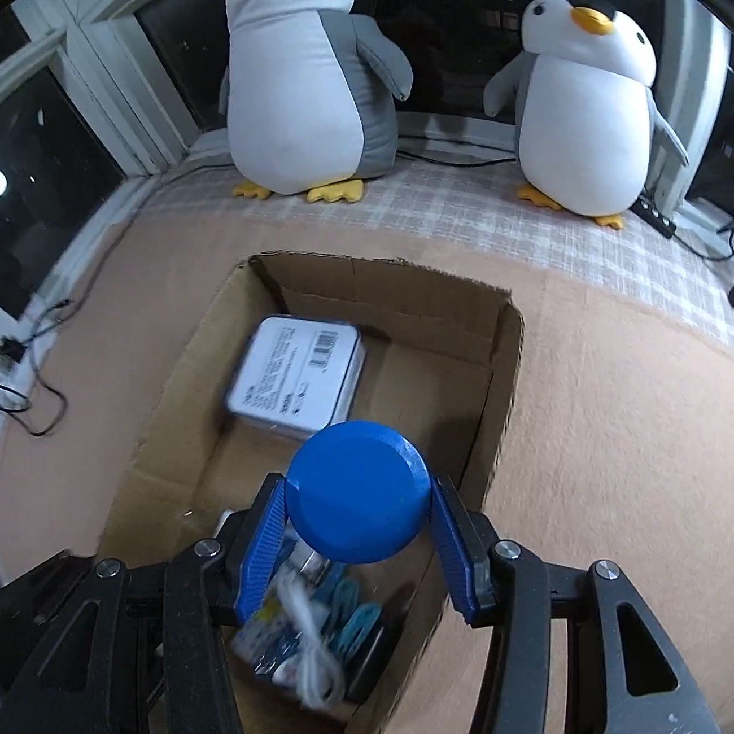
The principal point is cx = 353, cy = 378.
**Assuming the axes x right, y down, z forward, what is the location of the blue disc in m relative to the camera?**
[0.000, 0.030, 0.111]

